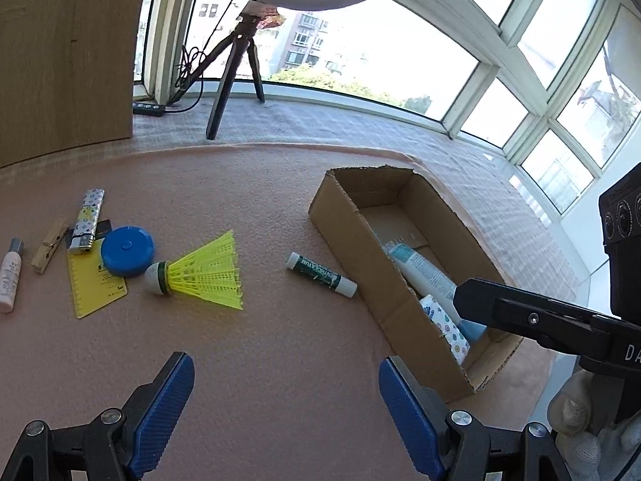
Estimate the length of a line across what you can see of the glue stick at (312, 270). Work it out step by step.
Real size ≈ 7.1 cm
Endpoints: (288, 258), (355, 292)
Size in pixels = √((355 − 288)² + (292 − 258)²) = 75 px
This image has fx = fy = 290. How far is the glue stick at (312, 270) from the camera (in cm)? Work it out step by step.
Distance from the camera = focal length × real size / size in pixels = 290 × 7.1 / 75 = 27.5 cm
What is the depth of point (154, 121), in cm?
36.7
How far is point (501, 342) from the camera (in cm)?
29.2
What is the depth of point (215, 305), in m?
0.238
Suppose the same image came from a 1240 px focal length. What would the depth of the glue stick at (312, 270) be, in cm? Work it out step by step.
Distance from the camera = focal length × real size / size in pixels = 1240 × 7.1 / 75 = 117.4 cm
